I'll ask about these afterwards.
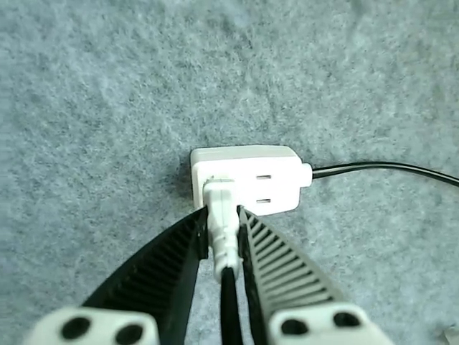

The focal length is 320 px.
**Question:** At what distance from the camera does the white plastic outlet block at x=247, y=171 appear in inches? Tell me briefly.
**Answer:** It's 5.4 in away.

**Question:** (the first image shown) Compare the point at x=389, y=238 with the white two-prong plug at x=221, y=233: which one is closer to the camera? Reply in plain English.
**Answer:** The white two-prong plug at x=221, y=233, by the look of it.

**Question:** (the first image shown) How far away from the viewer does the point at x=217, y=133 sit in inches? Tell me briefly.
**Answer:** The depth is 5.8 in.

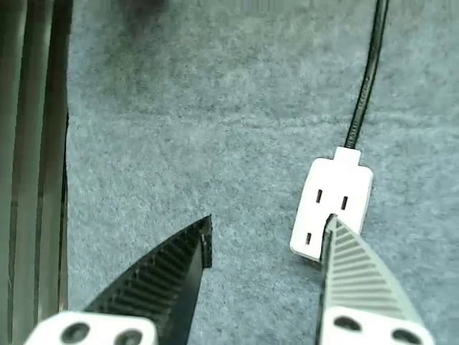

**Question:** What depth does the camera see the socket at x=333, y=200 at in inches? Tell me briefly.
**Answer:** The depth is 6.1 in.

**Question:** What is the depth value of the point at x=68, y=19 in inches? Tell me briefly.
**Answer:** Around 10.7 in.

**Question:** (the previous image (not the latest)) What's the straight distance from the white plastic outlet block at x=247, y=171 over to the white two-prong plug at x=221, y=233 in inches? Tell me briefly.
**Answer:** About 1.2 in.

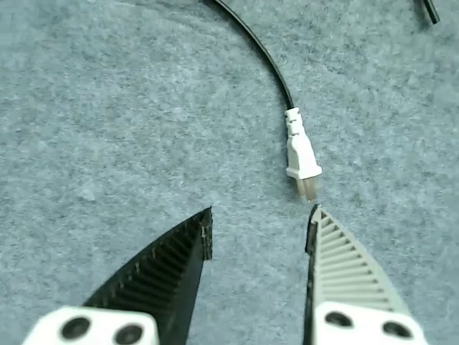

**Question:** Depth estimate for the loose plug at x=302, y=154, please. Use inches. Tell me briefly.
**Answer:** The depth is 7.0 in.

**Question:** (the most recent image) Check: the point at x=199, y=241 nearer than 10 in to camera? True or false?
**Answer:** true

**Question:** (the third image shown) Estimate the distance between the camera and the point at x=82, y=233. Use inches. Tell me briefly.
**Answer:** Maybe 8.5 in.

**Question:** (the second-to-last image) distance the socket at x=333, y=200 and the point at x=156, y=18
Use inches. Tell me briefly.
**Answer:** Approximately 6.8 in.

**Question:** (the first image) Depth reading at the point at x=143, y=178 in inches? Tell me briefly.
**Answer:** Somewhere near 6.0 in.

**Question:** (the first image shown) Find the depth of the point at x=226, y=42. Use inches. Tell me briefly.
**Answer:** Approximately 5.2 in.

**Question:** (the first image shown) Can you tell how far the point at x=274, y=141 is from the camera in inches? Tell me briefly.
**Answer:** Depth: 6.1 in.

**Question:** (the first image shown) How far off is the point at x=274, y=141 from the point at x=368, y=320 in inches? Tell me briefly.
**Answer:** About 3.7 in, straight-line.

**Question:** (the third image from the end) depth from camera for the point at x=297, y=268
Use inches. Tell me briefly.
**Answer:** Around 3.7 in.

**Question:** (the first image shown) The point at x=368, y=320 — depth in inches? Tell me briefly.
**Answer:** 2.9 in from the camera.

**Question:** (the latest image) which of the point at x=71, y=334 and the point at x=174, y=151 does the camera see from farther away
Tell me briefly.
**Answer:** I'd go with the point at x=174, y=151.

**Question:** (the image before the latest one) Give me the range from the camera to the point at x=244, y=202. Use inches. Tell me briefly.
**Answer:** The depth is 7.9 in.

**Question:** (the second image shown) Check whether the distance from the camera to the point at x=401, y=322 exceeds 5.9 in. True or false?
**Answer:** false

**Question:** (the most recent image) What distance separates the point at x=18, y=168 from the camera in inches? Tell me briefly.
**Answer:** The camera is 8.0 in from the point at x=18, y=168.

